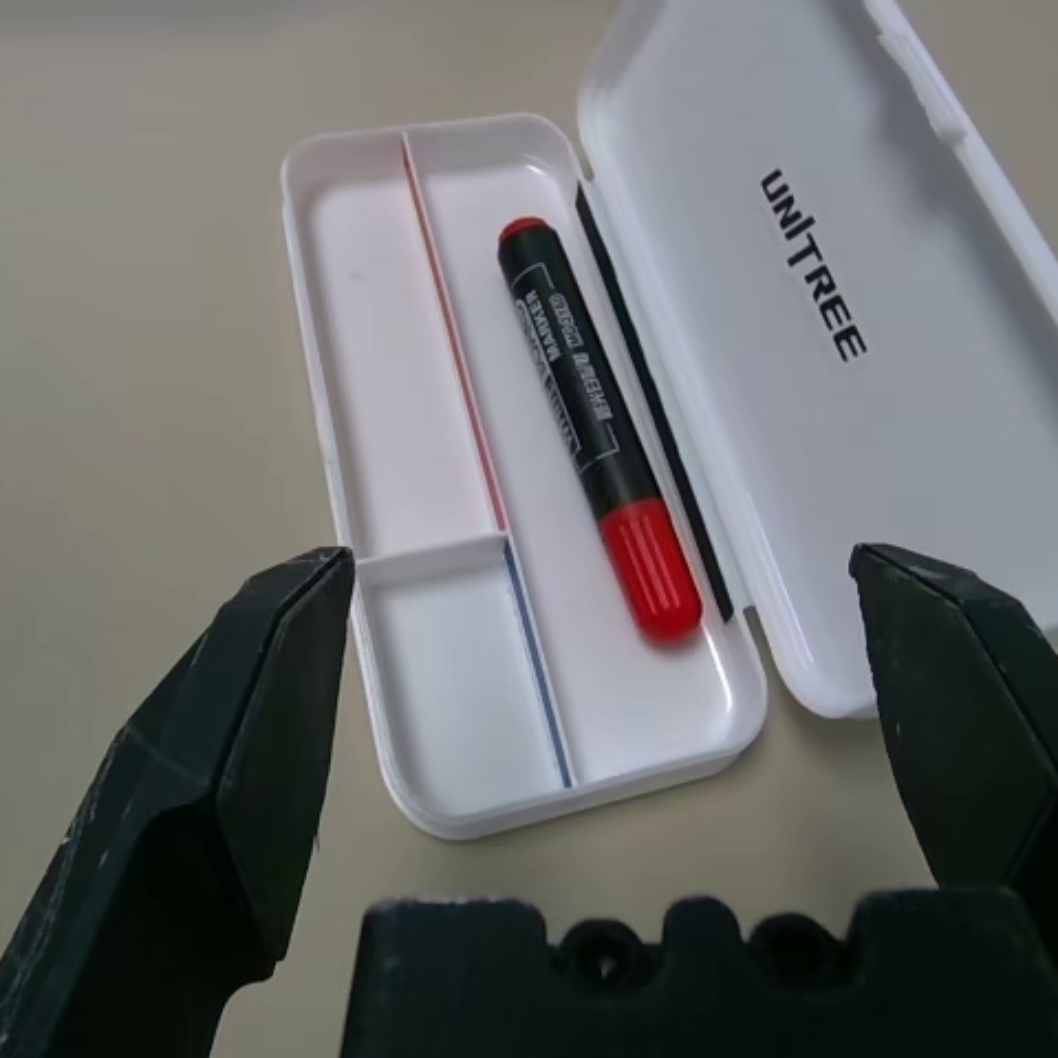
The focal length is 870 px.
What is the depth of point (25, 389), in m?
0.225
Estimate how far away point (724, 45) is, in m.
0.217
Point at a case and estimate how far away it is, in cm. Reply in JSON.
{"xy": [860, 353], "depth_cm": 18.3}
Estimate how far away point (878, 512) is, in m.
0.178
